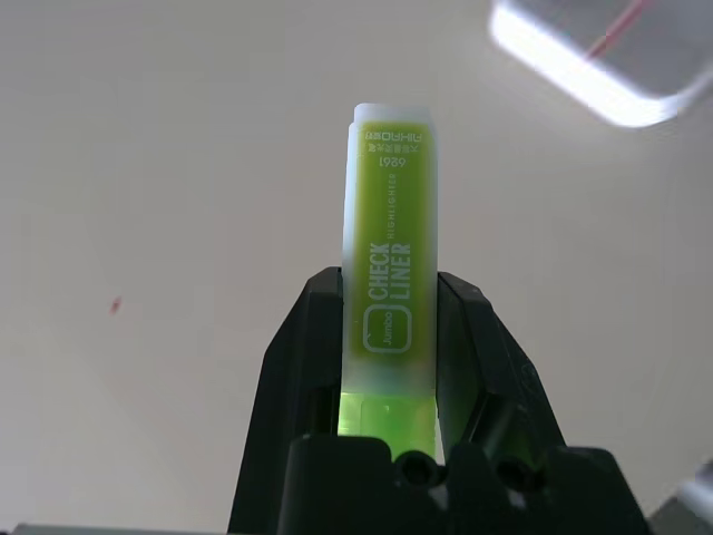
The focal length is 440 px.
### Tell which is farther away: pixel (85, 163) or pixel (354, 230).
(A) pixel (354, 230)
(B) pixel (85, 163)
(B)

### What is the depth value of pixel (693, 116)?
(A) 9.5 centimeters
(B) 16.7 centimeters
(B)

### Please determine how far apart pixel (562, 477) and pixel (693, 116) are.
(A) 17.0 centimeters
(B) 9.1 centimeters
(A)

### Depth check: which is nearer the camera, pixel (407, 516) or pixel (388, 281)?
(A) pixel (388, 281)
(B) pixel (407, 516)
(B)

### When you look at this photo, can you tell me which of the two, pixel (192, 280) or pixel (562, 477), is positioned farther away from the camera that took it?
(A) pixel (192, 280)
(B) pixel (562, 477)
(A)

